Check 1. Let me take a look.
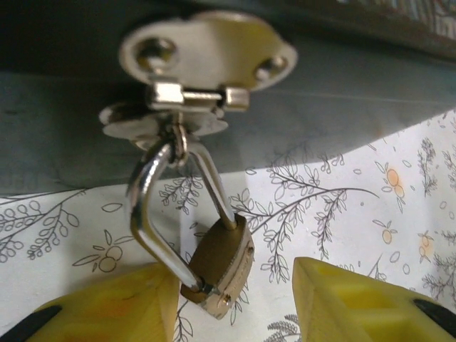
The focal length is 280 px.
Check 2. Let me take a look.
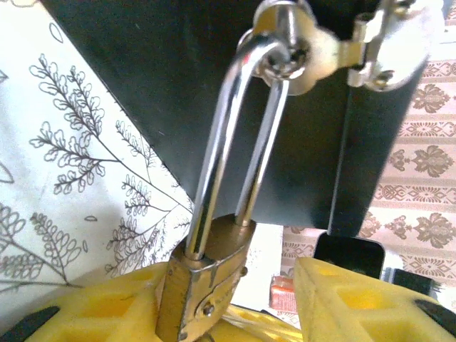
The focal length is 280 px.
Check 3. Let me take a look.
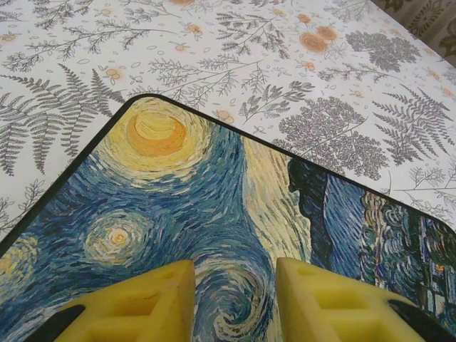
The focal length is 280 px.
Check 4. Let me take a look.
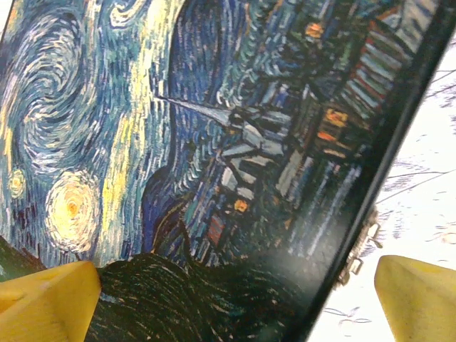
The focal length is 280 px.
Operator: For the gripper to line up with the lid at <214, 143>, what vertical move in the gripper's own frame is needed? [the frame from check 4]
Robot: up: 4.5 centimeters
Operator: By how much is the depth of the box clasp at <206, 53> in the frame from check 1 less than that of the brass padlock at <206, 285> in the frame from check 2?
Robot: 3.7 centimeters
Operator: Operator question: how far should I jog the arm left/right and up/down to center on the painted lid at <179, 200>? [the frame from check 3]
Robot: left: 2.3 centimeters, up: 1.1 centimeters
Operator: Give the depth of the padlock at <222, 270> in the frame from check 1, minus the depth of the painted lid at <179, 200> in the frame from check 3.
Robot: -3.2 centimeters
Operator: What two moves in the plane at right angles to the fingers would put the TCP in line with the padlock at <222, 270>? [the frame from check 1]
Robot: left: 0.4 centimeters, up: 0.9 centimeters
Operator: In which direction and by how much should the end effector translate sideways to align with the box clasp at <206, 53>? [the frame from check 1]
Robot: left: 0.4 centimeters
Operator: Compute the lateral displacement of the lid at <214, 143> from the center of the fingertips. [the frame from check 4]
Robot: left: 0.6 centimeters
